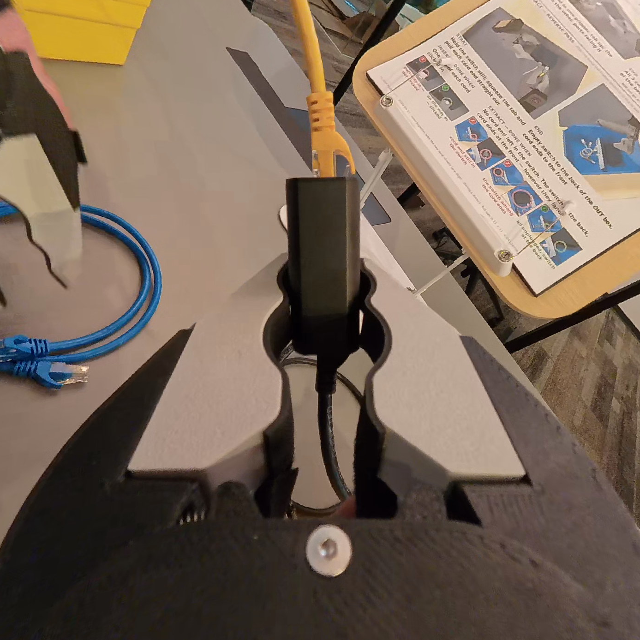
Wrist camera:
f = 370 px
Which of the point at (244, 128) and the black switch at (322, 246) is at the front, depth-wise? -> The black switch at (322, 246) is in front.
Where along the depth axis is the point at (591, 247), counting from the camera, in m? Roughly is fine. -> 0.34 metres, roughly.
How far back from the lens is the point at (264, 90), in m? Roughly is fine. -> Somewhere near 0.59 metres.
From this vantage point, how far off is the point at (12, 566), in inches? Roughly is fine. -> 2 inches, roughly.
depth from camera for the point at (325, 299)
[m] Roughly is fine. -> Roughly 0.11 metres.
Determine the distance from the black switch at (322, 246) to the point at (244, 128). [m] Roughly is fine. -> My estimate is 0.49 metres.
